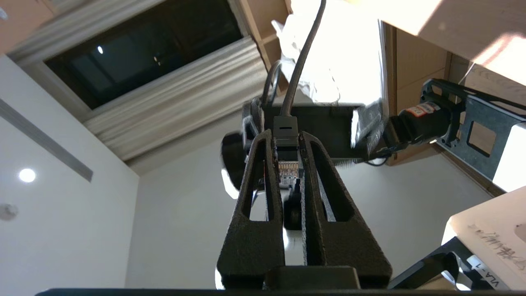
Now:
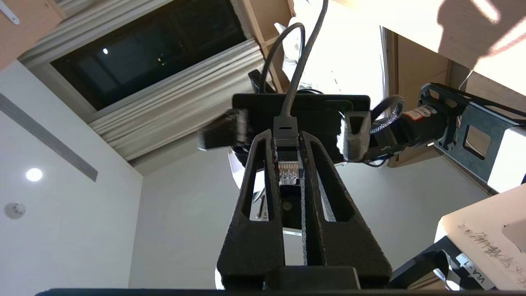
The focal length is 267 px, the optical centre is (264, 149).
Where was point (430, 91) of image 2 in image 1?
[432, 87]
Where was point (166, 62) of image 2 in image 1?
[162, 61]
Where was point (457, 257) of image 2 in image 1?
[469, 259]
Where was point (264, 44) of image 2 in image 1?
[261, 42]
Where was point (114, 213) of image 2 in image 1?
[109, 214]
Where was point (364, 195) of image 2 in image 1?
[362, 194]
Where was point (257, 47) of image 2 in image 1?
[254, 45]
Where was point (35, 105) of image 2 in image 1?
[28, 104]
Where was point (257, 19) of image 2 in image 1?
[254, 17]
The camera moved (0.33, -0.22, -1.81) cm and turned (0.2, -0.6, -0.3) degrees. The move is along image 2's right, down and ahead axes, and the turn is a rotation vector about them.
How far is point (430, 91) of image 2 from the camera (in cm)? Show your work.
Same point in image 1: (432, 87)
Lens distortion: small
Corrected for the turn = (432, 87) rotated by (-0.2, 0.6, 0.3) degrees = (436, 88)
Parallax in x = 436 - 430 = 6 px, too small to triangulate
Depth by eye ≈ 59.4 cm
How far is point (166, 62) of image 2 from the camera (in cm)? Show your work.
Same point in image 1: (162, 61)
Lens distortion: small
Corrected for the turn = (162, 61) rotated by (-0.2, 0.6, 0.3) degrees = (166, 62)
Parallax in x = 166 - 166 = 0 px, too small to triangulate
Depth by eye ≈ 254.1 cm
